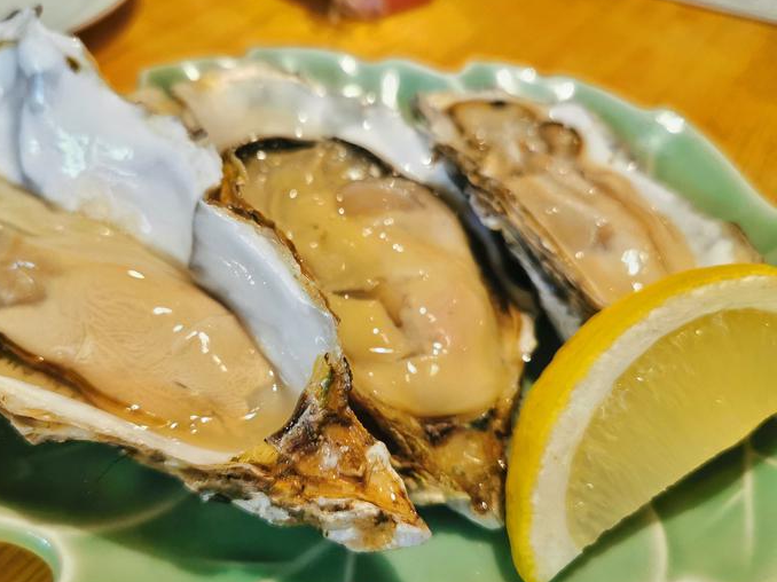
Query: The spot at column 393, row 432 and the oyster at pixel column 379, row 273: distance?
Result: ~0.038 m
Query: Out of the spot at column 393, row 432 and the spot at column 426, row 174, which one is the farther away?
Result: the spot at column 426, row 174
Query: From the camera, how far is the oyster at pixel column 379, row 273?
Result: ~0.218 m
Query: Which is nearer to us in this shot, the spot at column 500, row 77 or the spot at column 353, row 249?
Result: the spot at column 353, row 249
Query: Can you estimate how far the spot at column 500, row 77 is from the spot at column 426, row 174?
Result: ~0.045 m
